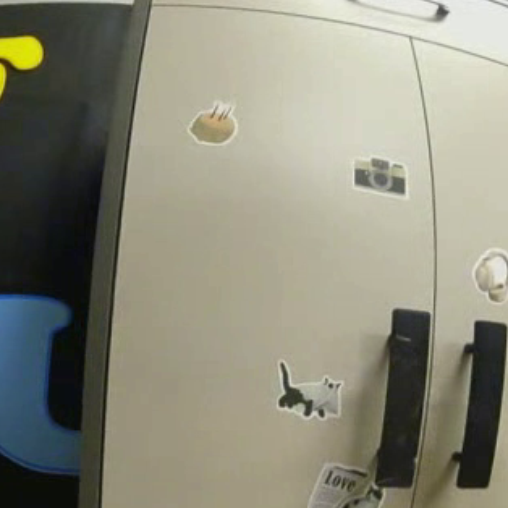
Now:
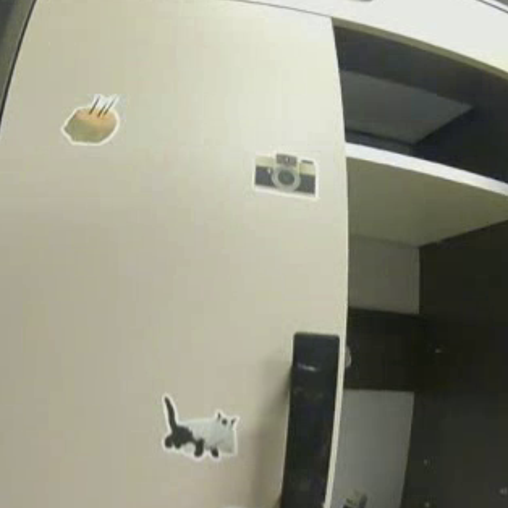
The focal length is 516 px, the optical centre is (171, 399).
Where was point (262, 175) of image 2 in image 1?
[361, 177]
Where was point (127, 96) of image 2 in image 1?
[241, 103]
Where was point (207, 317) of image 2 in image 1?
[317, 296]
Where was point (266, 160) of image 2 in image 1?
[363, 164]
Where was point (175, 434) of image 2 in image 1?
[288, 395]
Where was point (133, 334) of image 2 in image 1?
[253, 308]
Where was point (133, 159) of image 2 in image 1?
[249, 159]
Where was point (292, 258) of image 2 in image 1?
[386, 248]
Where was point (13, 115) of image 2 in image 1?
[142, 116]
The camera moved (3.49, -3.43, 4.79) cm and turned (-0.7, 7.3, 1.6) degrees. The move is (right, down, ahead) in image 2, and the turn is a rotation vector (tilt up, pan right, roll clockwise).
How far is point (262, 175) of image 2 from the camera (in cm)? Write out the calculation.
Match in image 1: (361, 177)
Lens distortion: too large to triangulate
Estimated depth: about 32.7 cm
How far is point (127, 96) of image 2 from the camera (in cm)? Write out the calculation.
Match in image 1: (241, 103)
Lens distortion: too large to triangulate
Estimated depth: about 30.9 cm
